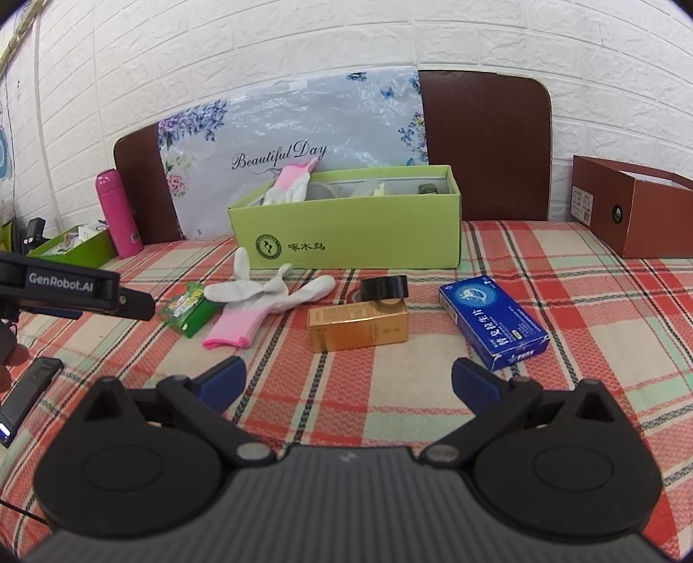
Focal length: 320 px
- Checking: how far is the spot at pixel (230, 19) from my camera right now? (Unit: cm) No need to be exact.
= 40
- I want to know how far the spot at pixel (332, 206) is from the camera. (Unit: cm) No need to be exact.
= 35
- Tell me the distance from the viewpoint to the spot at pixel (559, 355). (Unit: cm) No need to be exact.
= 22
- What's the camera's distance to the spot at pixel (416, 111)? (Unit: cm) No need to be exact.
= 43
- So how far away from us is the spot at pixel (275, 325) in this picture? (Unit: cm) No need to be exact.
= 31
